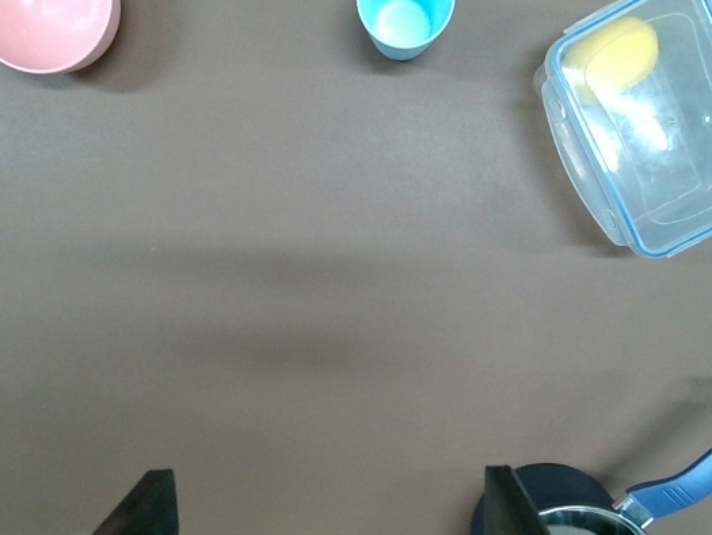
Prompt: What's the 3D distance the black pot near 571,485 to the spot at pixel 94,507? In centimetres, please. Leave out the unit.
Response: 51

